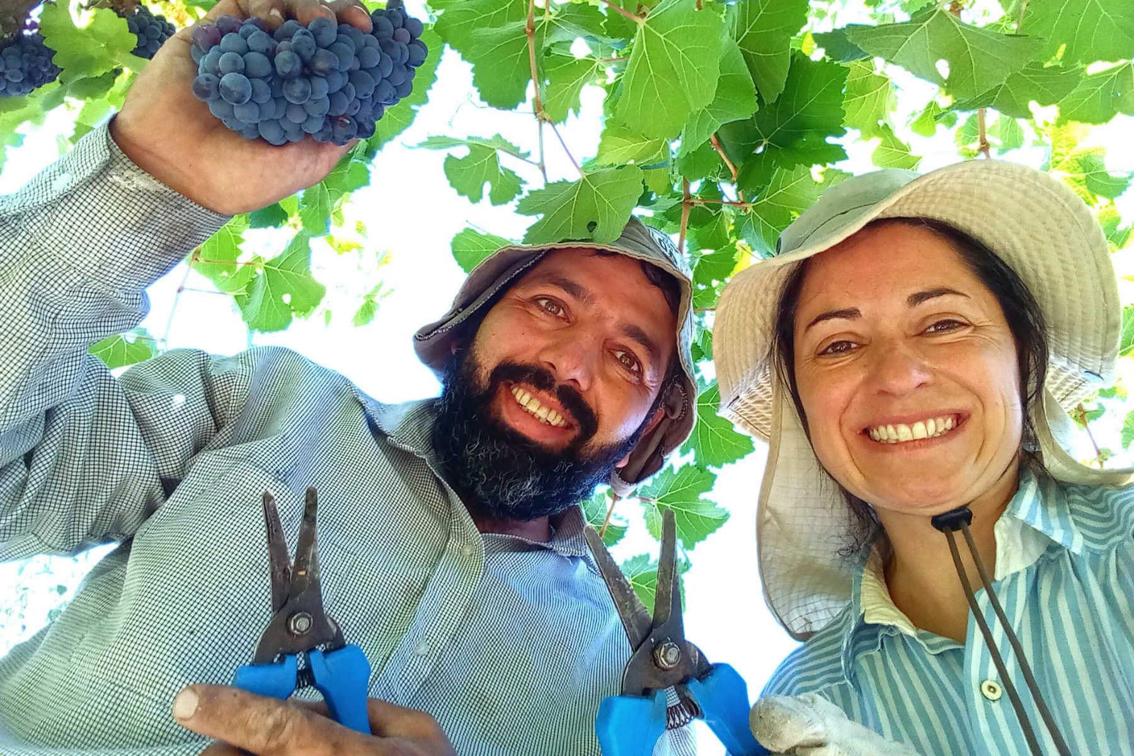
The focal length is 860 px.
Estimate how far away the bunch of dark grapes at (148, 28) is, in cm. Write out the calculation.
Edges: (165, 18), (133, 54)
Actual size ≈ 3.3 cm
Apparent size = √((165 − 133)² + (54 − 18)²) = 48 px
Distance from the camera = focal length × actual size / apparent size = 860 × 3.3 / 48 = 59.1 cm
